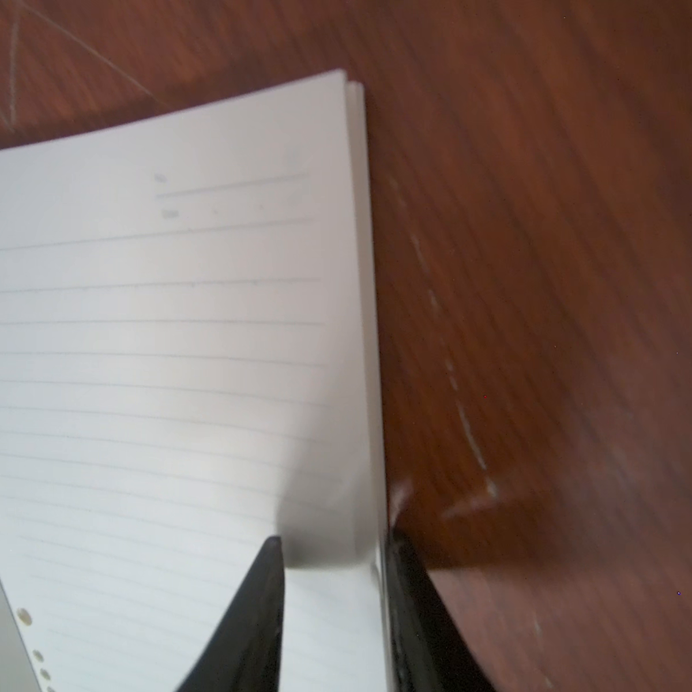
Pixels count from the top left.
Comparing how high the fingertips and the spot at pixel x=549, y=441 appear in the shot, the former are lower.
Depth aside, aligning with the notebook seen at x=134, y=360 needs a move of 2.1 in left and 1.6 in up.
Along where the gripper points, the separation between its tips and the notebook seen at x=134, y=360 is 0.9 in.
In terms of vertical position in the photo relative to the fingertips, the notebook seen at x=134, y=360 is further up.
